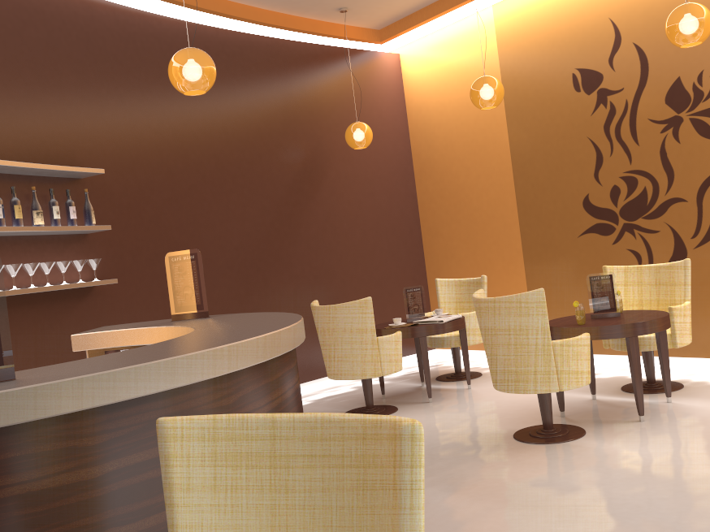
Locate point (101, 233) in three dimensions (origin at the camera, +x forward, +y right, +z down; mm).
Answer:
(5880, -2066, -266)

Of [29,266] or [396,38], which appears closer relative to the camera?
[29,266]

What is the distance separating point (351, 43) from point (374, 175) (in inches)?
62.5

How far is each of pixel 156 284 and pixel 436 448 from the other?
291 cm

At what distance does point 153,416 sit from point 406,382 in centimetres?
536

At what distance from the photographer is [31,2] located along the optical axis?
548 centimetres

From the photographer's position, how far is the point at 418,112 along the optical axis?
28.8ft

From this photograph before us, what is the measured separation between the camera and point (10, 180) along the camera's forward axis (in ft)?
16.9

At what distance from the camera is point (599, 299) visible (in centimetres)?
536

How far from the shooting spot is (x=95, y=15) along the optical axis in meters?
6.04

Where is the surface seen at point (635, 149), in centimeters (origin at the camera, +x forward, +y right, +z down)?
(663, 259, -107)

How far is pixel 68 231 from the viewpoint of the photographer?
5.30 metres

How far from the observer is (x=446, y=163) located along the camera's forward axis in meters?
8.49

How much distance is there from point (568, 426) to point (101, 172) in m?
3.96

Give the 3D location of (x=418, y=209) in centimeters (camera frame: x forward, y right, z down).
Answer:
(895, 79, -70)

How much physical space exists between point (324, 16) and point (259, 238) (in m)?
2.57

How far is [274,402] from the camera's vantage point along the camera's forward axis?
2856 mm

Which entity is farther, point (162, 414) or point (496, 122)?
point (496, 122)

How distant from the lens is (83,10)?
19.5ft

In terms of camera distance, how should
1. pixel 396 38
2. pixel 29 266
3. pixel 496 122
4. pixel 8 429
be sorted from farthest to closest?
1. pixel 396 38
2. pixel 496 122
3. pixel 29 266
4. pixel 8 429

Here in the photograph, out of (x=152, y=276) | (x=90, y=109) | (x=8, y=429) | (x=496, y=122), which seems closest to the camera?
(x=8, y=429)

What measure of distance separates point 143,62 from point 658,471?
5.24m

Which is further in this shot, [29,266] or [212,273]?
[212,273]
